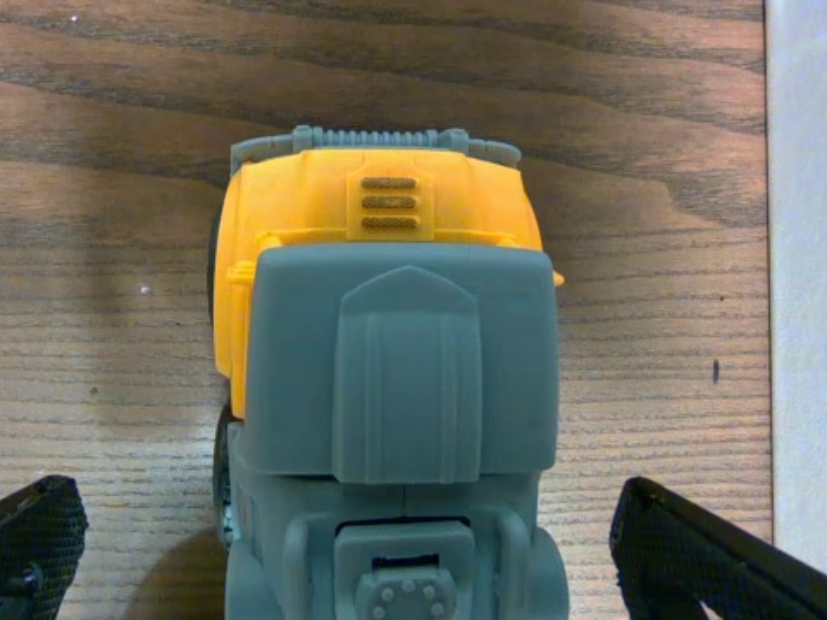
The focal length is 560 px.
### How far should the hand move laterally to line up with the truck?
Right by 7mm

### In its own camera frame, must the tool tip rise or drop to point straight at the truck?
a) up
b) down
a

